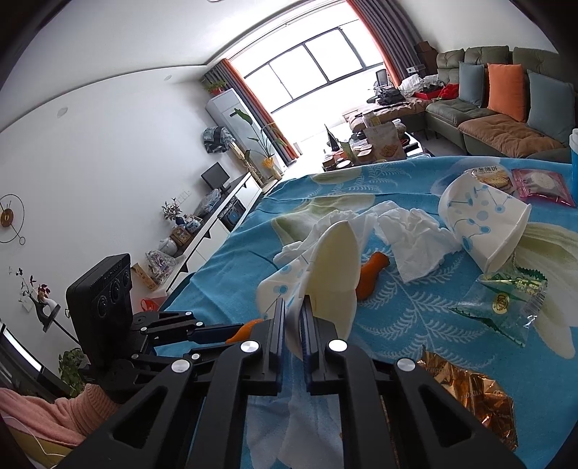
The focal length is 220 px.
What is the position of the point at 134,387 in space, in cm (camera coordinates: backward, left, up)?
(-10.9, 11.4, -10.1)

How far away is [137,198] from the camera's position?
179.9 cm

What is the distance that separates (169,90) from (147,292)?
9.410 ft

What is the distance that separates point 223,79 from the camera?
2810 mm

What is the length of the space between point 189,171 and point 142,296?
1652 millimetres

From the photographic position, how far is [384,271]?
0.18 metres

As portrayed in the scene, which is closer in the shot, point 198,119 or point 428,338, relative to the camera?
point 428,338

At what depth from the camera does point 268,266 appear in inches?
11.39

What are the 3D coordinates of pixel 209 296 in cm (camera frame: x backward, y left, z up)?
(-30.6, 11.9, -6.8)

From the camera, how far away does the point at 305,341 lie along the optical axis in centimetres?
8.2

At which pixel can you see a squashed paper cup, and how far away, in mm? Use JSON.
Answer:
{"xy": [334, 274], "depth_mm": 133}

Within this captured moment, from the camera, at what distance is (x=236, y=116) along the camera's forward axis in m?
2.94

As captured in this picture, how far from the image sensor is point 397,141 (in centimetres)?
87.9

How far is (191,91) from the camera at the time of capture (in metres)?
2.71

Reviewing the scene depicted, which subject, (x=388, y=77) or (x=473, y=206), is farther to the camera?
(x=388, y=77)

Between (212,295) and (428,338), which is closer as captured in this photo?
(428,338)

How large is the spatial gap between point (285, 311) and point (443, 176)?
25.9cm

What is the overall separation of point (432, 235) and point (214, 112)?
3.78 m
